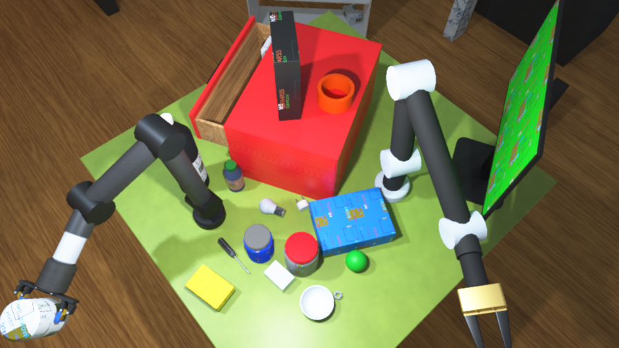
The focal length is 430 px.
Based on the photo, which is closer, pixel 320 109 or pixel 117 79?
pixel 320 109

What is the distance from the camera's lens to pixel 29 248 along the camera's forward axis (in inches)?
77.59

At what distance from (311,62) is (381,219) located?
18.75 inches

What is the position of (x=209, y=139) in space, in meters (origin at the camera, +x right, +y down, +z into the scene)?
(-0.278, -0.097, 1.193)

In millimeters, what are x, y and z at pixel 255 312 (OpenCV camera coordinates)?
(-138, 352, 1091)

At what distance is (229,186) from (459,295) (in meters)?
0.68

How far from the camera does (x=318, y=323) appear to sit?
1.08 metres

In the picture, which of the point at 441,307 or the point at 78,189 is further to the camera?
the point at 441,307

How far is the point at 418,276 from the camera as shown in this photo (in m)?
1.14

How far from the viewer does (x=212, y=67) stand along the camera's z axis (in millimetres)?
2548

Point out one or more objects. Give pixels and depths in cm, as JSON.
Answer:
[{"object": "jar", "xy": [258, 243], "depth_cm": 107.2}, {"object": "box", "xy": [279, 276], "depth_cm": 110.5}, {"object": "bowl", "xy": [316, 302], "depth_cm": 110.2}]

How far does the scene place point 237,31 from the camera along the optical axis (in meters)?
2.70

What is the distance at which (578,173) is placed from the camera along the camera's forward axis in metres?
2.19

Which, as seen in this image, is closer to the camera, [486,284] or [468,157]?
[486,284]

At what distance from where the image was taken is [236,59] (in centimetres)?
125.7

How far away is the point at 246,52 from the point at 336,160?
506 mm

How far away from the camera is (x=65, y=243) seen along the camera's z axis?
2.897 ft

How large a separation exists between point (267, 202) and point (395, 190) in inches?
14.45
